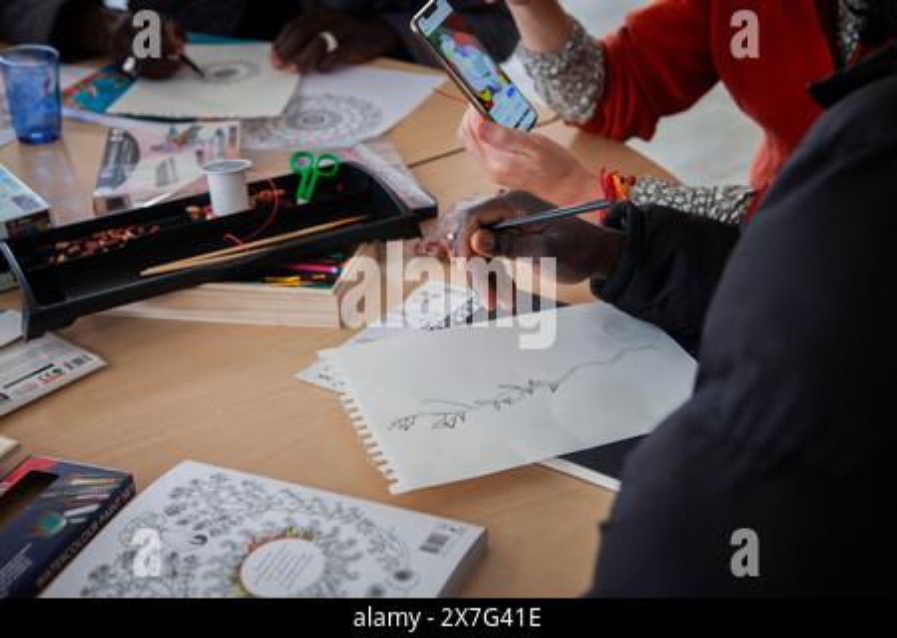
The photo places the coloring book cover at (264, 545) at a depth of 1.04 m.
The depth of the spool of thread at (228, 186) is 1.36 m.
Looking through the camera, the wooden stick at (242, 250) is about 1.30 m away.
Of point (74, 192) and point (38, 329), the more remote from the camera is point (74, 192).
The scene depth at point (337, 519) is 1.06 m.
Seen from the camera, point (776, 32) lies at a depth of 1.45 m.
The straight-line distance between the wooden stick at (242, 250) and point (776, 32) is 0.55 m.
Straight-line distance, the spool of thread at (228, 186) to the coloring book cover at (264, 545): 0.43 m.
